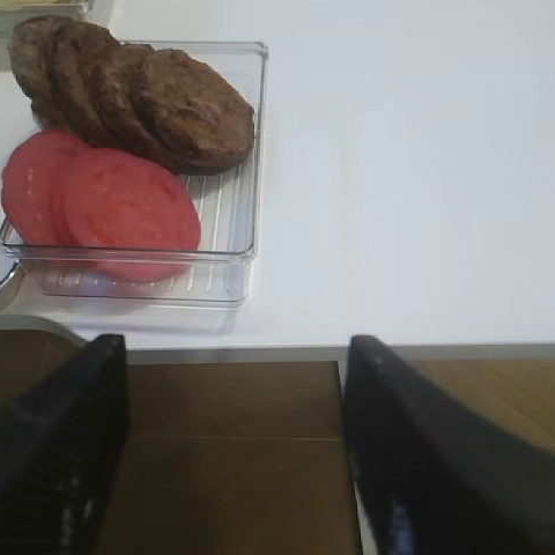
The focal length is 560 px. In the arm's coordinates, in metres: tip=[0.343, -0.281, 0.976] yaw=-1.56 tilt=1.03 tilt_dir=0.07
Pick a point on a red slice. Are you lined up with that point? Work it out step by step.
Red slice: at (36, 162)
Where the gripper would land if it went straight down: (267, 535)
Error right in the picture: about -0.118 m
Error up in the picture: about 0.175 m
Picture right, in the arm's axes = (cos(yaw), sin(yaw)) = (cos(-1.56), sin(-1.56)) = (0.011, -1.000)
Picture up, in the arm's axes = (-sin(yaw), cos(yaw)) = (1.000, 0.011)
Move = error right * picture right + error up * picture up = -0.118 * (0.011, -1.000) + 0.175 * (1.000, 0.011) = (0.174, 0.120) m
Goal = tip + move = (0.343, -0.281) + (0.174, 0.120) = (0.517, -0.161) m
Distance to move = sqrt(0.174^2 + 0.120^2) = 0.211 m
Lined up (within 0.02 m)? 0.211 >= 0.02, so no
